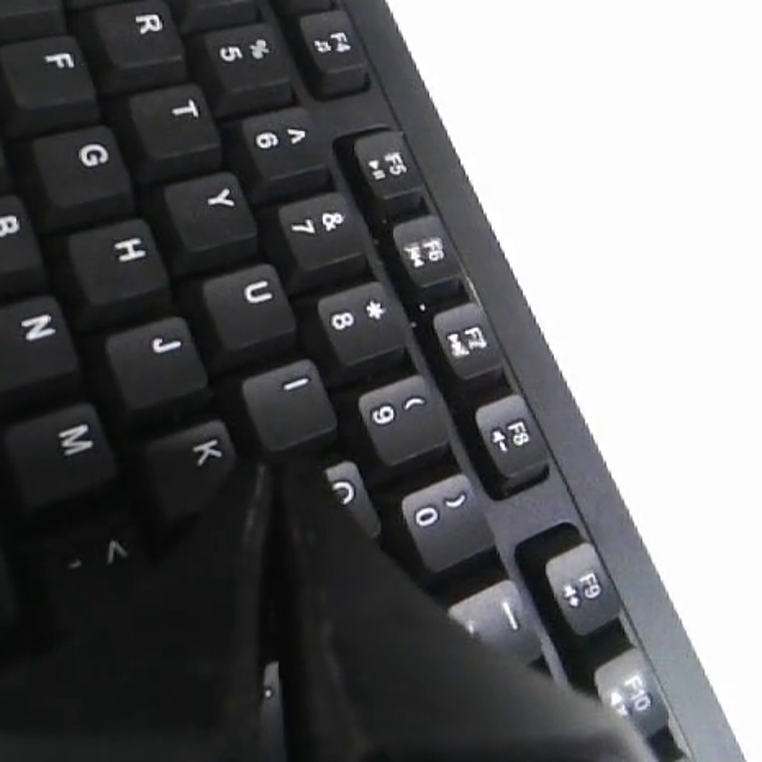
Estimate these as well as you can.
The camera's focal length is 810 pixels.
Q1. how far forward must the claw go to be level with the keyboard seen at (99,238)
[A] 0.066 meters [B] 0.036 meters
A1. [B]

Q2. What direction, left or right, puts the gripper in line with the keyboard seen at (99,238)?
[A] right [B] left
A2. [B]

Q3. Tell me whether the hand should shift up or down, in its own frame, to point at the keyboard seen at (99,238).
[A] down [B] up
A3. [B]

